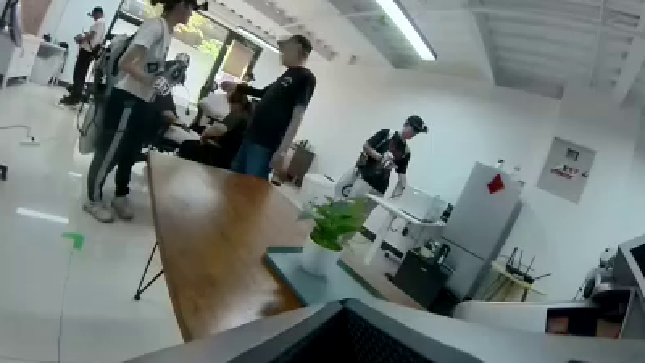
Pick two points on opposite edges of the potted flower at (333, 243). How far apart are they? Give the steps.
True size ≈ 17.3 cm
Opposite edges: (333, 200), (333, 268)
Size in the image = 268 − 200 = 68 px
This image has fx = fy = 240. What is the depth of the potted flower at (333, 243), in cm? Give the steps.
Depth = focal length × true size / size in the image = 240 × 17.3 / 68 = 61.1 cm
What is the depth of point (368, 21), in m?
3.427
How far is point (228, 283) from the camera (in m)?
0.426
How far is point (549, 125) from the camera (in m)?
2.534
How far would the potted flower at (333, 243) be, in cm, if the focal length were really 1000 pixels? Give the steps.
Depth = focal length × true size / size in the image = 1000 × 17.3 / 68 = 254.4 cm
